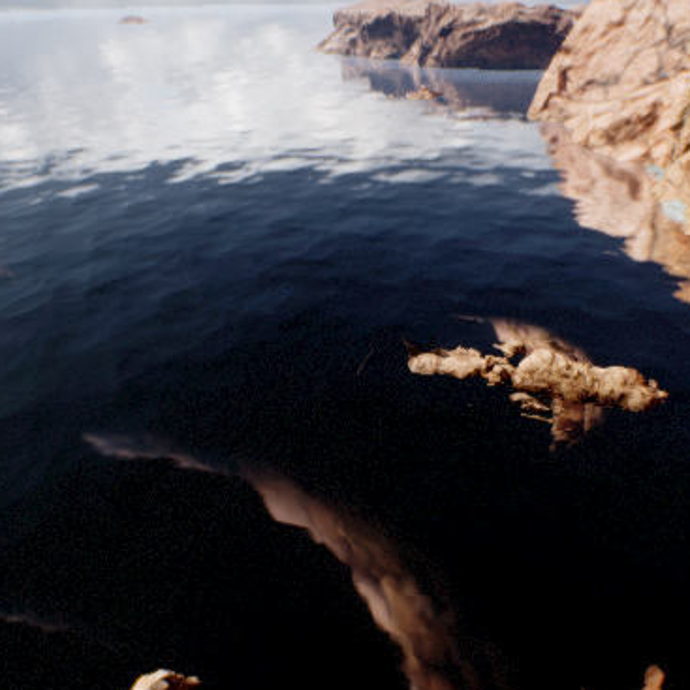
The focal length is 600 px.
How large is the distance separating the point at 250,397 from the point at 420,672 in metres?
22.7

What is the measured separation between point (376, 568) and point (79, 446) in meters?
21.2

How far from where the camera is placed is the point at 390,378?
143ft

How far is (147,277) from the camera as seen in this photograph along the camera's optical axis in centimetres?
6053

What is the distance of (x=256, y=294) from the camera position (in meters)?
56.4

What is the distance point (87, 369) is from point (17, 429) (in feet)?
24.1

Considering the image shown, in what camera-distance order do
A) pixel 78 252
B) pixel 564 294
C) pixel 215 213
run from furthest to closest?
pixel 215 213 → pixel 78 252 → pixel 564 294

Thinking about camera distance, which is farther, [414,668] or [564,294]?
[564,294]

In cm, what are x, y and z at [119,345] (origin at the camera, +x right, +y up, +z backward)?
(-1790, -10, -4956)

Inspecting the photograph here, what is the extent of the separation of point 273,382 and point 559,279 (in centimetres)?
2980

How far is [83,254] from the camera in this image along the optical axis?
6605cm

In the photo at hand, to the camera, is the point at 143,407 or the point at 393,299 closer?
the point at 143,407

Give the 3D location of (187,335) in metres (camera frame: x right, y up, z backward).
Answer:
(-12.78, 0.68, -50.37)

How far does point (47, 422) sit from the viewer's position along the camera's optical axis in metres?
41.3

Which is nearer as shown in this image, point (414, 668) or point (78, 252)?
point (414, 668)

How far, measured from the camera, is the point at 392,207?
75.3 metres

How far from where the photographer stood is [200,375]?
45.3 m

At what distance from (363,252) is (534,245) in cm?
1821

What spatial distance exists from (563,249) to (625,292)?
10.6 meters

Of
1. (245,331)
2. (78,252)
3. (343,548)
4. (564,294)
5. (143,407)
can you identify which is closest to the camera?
(343,548)

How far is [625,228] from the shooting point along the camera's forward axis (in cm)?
6678

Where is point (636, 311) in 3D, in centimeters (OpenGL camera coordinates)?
(2517, 290, -5057)

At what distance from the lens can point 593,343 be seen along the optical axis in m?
46.5
